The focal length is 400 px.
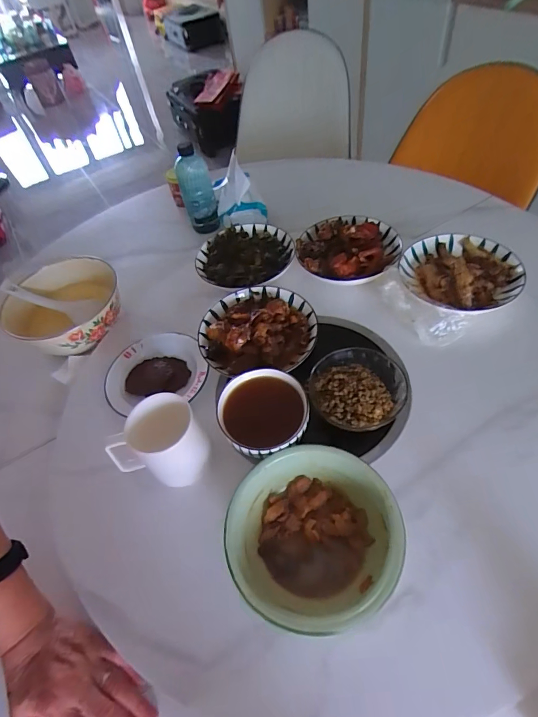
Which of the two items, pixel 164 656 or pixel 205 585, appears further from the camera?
pixel 205 585

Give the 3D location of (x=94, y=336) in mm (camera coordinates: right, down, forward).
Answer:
(-299, -38, 678)

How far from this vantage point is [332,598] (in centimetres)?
39.8

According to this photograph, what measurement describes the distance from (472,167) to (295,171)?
0.60m

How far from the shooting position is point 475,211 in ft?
2.73

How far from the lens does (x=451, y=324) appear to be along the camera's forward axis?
57.3cm

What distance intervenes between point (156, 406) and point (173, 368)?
0.506 ft

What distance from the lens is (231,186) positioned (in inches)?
34.31

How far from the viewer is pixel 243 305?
0.64 metres

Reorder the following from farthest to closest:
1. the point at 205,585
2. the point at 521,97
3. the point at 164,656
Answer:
1. the point at 521,97
2. the point at 205,585
3. the point at 164,656

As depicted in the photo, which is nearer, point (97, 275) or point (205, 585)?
point (205, 585)

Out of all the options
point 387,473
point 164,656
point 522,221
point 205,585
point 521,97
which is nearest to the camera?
point 164,656

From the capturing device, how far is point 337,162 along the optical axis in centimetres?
103.4

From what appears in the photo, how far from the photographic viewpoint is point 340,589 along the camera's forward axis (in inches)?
15.79

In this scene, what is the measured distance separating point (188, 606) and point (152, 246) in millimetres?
705

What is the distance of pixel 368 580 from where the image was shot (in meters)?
0.39

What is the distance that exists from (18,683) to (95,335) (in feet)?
1.52

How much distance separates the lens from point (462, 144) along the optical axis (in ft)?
3.87

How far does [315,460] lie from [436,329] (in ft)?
0.91

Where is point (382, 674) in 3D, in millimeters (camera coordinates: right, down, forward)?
(105, 292, 366)

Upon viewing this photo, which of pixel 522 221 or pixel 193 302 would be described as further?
pixel 522 221

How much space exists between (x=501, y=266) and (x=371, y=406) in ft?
1.09

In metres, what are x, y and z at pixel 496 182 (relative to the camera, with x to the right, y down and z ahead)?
(0.722, -0.557, 1.253)
